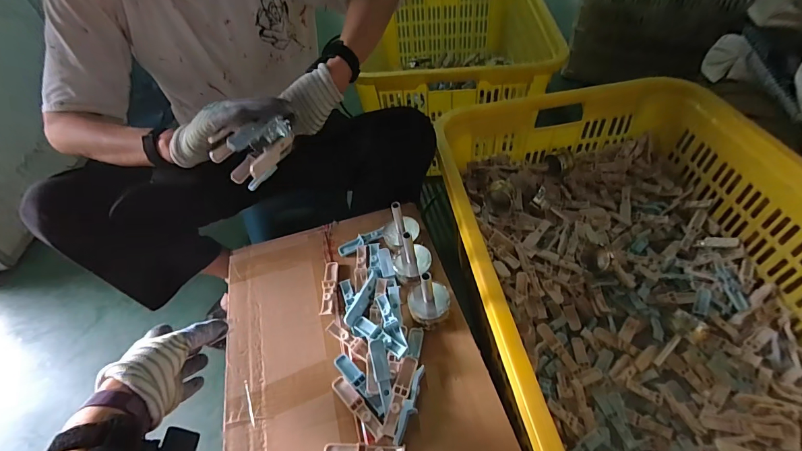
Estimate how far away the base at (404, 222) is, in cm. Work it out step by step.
Edges: (396, 201), (396, 246)
Physical span: about 7.3 cm
Span in pixels = 246 - 201 = 45 px
Focal length: about 380 px
Distance from the camera = focal length * physical span / span in pixels = 380 * 7.3 / 45 = 61.6 cm
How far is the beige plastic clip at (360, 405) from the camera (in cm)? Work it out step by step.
Edges: (335, 379), (383, 435)
Physical span: about 9.7 cm
Span in pixels = sqrt((383 - 335)^2 + (435 - 379)^2) = 74 px
Distance from the camera = focal length * physical span / span in pixels = 380 * 9.7 / 74 = 49.8 cm
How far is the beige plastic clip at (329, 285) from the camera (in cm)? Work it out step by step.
Edges: (331, 261), (326, 315)
Physical span: about 8.8 cm
Span in pixels = sqrt((331 - 326)^2 + (315 - 261)^2) = 54 px
Distance from the camera = focal length * physical span / span in pixels = 380 * 8.8 / 54 = 61.9 cm
